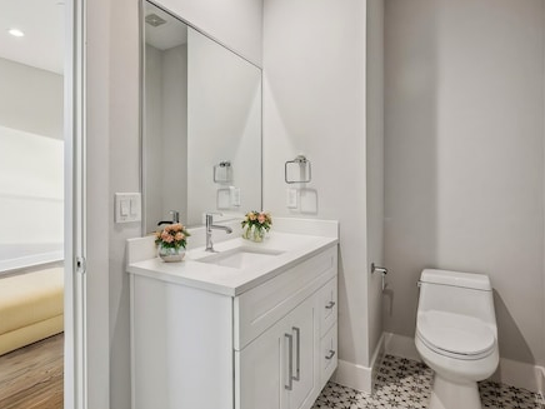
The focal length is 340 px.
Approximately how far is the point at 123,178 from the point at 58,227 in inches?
173

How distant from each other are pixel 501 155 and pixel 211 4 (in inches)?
78.2

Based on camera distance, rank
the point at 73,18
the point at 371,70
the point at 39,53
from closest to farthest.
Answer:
the point at 73,18 < the point at 371,70 < the point at 39,53

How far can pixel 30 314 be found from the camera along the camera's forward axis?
2.35 meters

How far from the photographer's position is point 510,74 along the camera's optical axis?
7.17ft

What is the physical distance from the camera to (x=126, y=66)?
133cm

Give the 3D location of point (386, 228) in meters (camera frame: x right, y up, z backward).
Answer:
(0.83, -0.17, -2.55)

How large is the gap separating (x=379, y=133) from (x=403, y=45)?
68cm

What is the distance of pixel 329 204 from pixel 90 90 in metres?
1.46

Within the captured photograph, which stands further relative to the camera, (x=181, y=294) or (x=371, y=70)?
(x=371, y=70)

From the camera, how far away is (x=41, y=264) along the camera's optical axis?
454 centimetres

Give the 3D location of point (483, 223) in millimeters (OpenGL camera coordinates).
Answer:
(1344, -115, -2290)

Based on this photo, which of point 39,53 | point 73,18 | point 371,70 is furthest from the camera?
point 39,53

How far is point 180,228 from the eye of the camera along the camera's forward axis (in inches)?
56.1

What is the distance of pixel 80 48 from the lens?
1.15m

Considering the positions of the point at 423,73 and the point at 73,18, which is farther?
the point at 423,73

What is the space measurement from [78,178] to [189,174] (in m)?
0.66

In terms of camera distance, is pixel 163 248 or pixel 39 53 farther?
pixel 39 53

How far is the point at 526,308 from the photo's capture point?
7.30 ft

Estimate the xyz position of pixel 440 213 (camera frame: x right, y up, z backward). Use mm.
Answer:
(1128, -54, -2386)

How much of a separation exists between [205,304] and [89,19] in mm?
1115

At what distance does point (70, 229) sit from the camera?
1183mm

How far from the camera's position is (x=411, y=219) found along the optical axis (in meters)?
2.47
